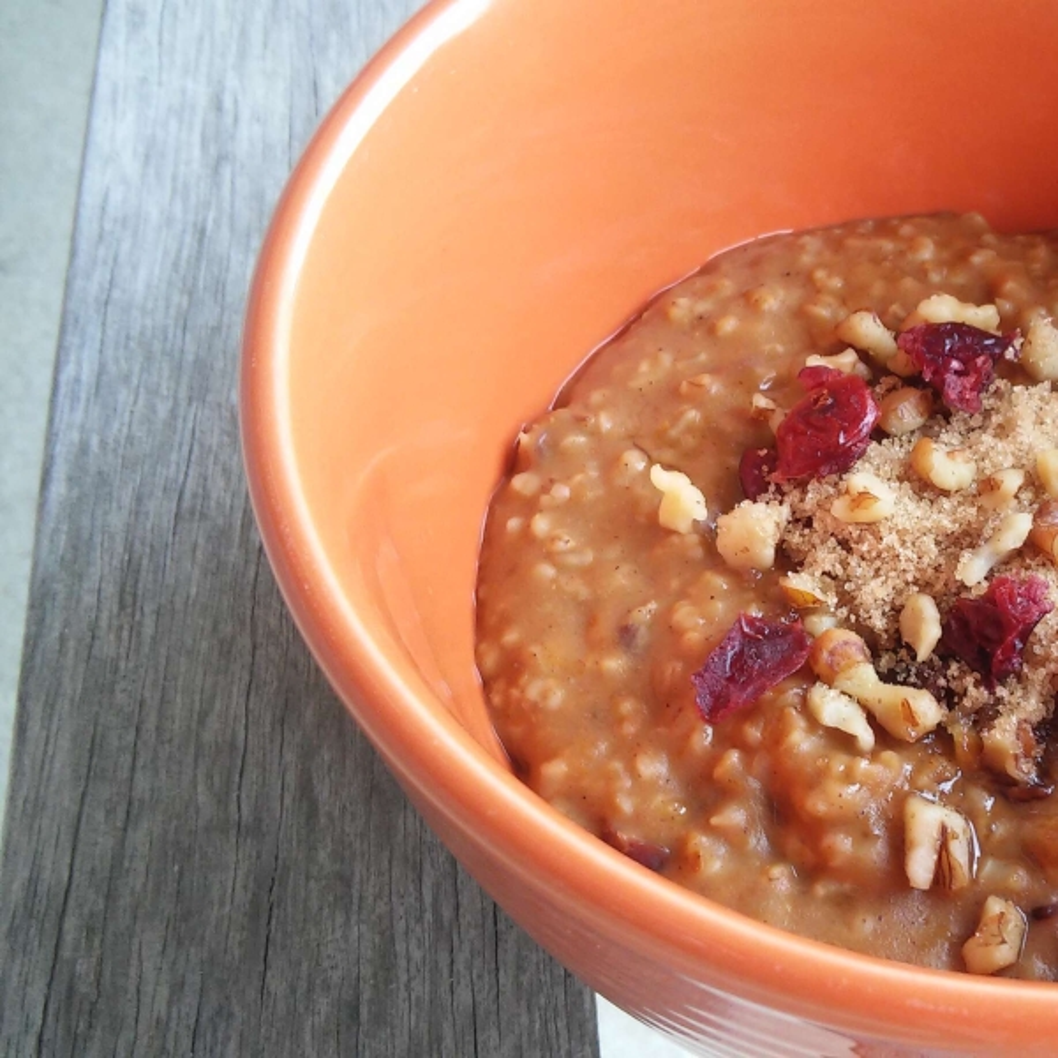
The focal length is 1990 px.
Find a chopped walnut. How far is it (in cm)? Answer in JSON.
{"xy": [870, 688], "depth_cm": 22.9}
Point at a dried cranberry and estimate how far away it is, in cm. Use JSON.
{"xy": [748, 663], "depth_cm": 22.9}
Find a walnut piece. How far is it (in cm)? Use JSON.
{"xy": [995, 937], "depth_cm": 21.1}
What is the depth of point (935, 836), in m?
0.218
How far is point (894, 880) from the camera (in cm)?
21.8
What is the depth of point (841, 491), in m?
0.243
